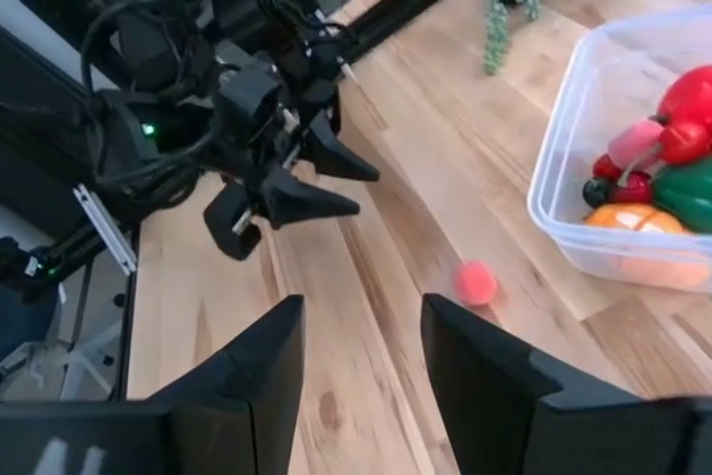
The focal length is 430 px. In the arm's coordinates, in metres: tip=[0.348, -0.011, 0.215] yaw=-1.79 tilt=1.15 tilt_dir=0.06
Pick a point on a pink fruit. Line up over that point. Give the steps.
Pink fruit: at (629, 145)
Where the gripper would land: below the picture
Gap right in the picture ≈ 0.119 m
Gap up in the picture ≈ 0.176 m
Picture right, in the arm's axes = (cos(yaw), sin(yaw)) = (cos(-1.79), sin(-1.79)) = (-0.217, -0.976)
Picture up, in the arm's axes = (-sin(yaw), cos(yaw)) = (0.976, -0.217)
Move = gap right * picture right + gap up * picture up = 0.119 * (-0.217, -0.976) + 0.176 * (0.976, -0.217) = (0.146, -0.154) m
Target = tip + move = (0.348, -0.011) + (0.146, -0.154) = (0.494, -0.165) m
Distance to move = sqrt(0.146^2 + (-0.154)^2) = 0.212 m
Lined up to begin with (within 0.02 m)? 0.212 >= 0.02, so no
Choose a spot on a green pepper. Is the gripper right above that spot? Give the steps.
Green pepper: at (696, 189)
Where the gripper would land: below the picture
Gap right in the picture ≈ 0.134 m
Gap up in the picture ≈ 0.129 m
Picture right, in the arm's axes = (cos(yaw), sin(yaw)) = (cos(-1.79), sin(-1.79)) = (-0.217, -0.976)
Picture up, in the arm's axes = (-sin(yaw), cos(yaw)) = (0.976, -0.217)
Move = gap right * picture right + gap up * picture up = 0.134 * (-0.217, -0.976) + 0.129 * (0.976, -0.217) = (0.097, -0.159) m
Target = tip + move = (0.348, -0.011) + (0.097, -0.159) = (0.445, -0.170) m
Distance to move = sqrt(0.097^2 + (-0.159)^2) = 0.186 m
Lined up (within 0.02 m)? 0.186 >= 0.02, so no
